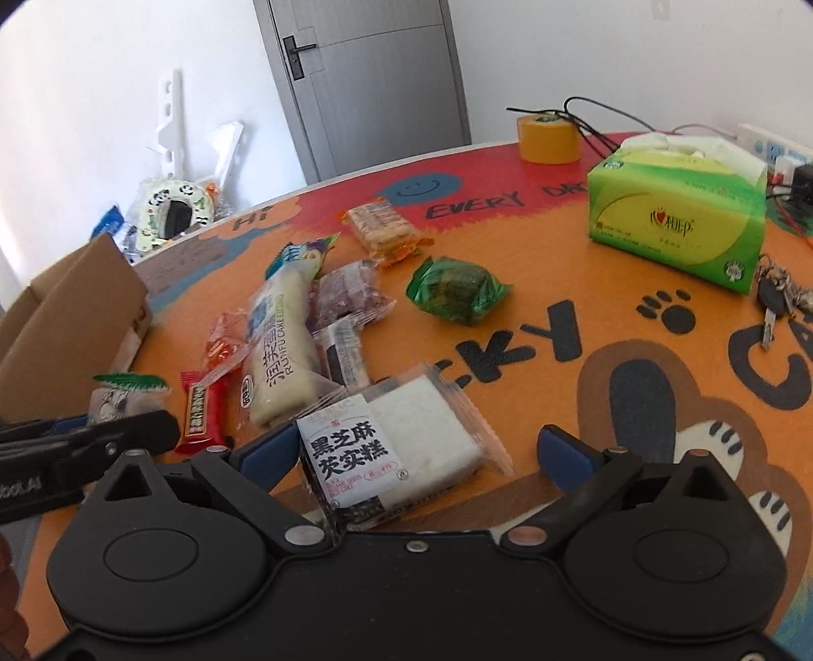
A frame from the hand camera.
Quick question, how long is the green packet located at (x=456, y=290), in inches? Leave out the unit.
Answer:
1.9
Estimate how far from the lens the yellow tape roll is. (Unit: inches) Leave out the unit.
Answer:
15.1
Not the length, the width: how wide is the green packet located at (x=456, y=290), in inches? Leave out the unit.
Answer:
1.3
